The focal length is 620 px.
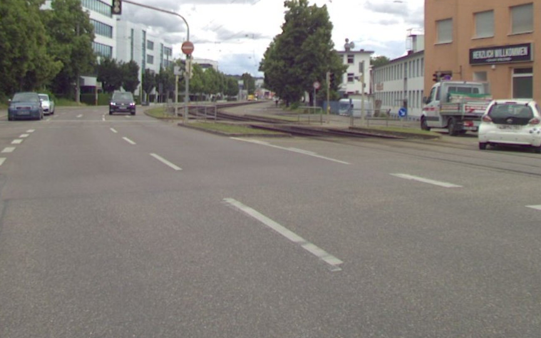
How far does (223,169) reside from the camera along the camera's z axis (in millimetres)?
10505

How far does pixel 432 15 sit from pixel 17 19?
31.1 meters

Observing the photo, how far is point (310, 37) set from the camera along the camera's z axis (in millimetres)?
69155

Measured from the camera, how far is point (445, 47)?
139ft

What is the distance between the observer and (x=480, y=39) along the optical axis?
38.8m

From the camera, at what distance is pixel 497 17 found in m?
37.4

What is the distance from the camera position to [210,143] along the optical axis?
15681 millimetres

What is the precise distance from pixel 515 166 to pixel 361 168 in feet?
10.3

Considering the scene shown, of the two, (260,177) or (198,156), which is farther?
(198,156)

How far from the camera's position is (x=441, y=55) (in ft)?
140

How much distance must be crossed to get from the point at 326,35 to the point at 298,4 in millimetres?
5004

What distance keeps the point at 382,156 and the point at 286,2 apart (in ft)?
200

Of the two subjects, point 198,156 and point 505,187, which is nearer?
point 505,187

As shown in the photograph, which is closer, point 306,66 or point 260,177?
point 260,177

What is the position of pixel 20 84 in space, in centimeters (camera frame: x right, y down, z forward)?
(-2391, -769, 5715)

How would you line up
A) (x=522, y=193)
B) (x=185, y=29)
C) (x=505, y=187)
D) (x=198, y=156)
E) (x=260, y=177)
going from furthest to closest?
(x=185, y=29)
(x=198, y=156)
(x=260, y=177)
(x=505, y=187)
(x=522, y=193)

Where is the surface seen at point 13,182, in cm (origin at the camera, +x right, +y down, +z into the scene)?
(-381, 21, 900)

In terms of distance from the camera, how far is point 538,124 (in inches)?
676

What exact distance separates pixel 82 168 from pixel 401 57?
69368 mm

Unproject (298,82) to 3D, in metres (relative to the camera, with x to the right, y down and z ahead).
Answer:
(3.12, -9.51, 70.76)

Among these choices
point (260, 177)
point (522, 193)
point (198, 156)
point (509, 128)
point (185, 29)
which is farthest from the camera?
point (185, 29)

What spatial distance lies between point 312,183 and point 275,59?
6369cm

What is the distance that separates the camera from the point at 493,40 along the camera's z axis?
3782cm
